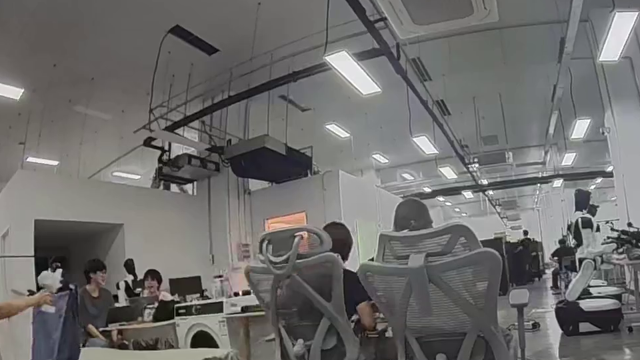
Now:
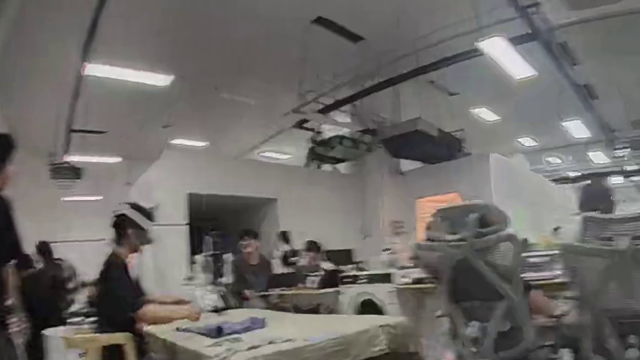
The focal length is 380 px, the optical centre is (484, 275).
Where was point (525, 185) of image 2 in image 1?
[375, 202]
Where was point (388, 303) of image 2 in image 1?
[219, 333]
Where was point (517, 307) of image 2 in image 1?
[340, 328]
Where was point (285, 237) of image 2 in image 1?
[129, 265]
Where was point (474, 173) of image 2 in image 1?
[323, 191]
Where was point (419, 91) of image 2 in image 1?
[268, 107]
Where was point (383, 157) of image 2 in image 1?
[230, 177]
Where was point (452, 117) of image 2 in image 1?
[302, 133]
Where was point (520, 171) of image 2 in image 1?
[369, 189]
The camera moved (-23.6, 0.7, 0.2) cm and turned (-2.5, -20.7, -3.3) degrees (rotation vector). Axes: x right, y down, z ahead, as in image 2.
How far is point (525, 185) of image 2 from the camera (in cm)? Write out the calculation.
In image 1: (375, 202)
Lens distortion: small
Corrected for the turn = (375, 202) rotated by (2.5, 20.7, 3.3) degrees = (520, 185)
Disparity in x = 520 − 525 = -5 px, too small to triangulate
Depth ≈ 839.7 cm
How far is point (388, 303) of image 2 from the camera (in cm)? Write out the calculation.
In image 1: (219, 333)
Lens distortion: too large to triangulate
Depth ≈ 273.6 cm
